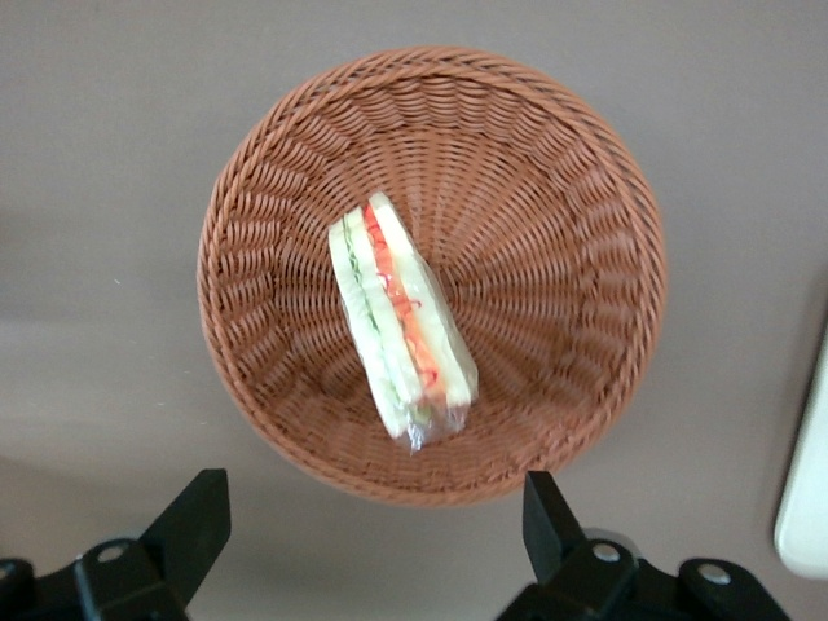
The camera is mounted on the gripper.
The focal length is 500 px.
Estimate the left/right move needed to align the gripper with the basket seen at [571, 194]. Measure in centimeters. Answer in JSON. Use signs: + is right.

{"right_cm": 11.4}

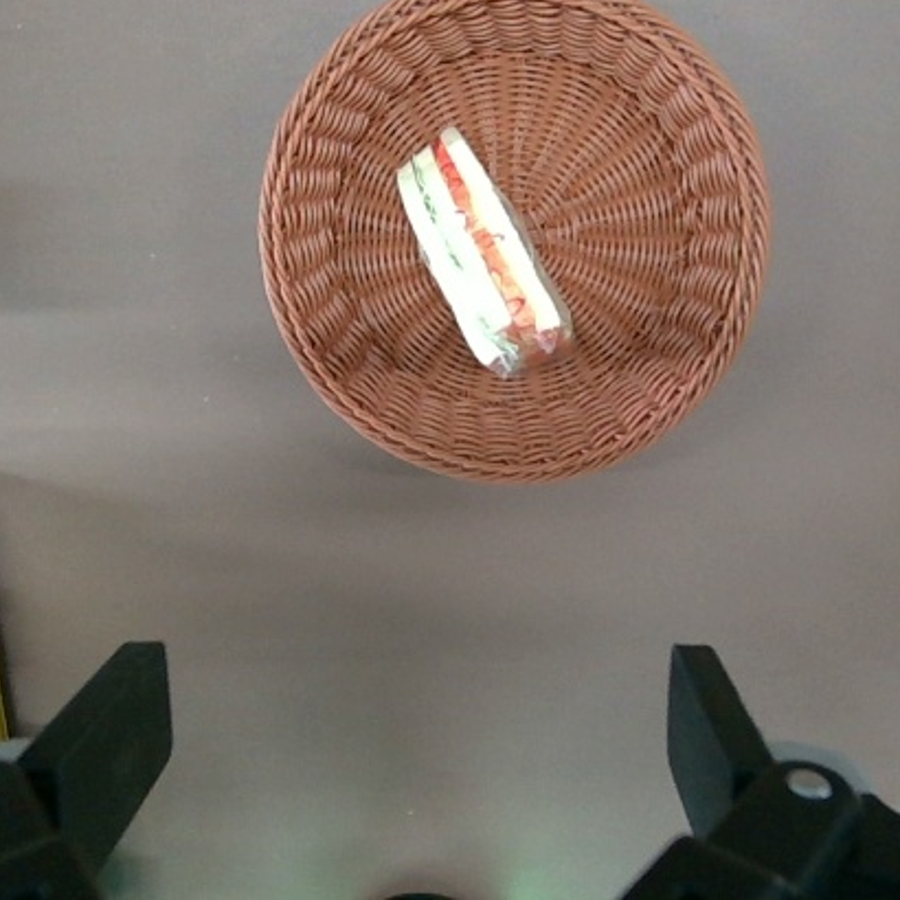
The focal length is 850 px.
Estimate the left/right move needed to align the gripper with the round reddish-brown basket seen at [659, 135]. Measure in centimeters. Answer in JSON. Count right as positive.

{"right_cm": 11.7}

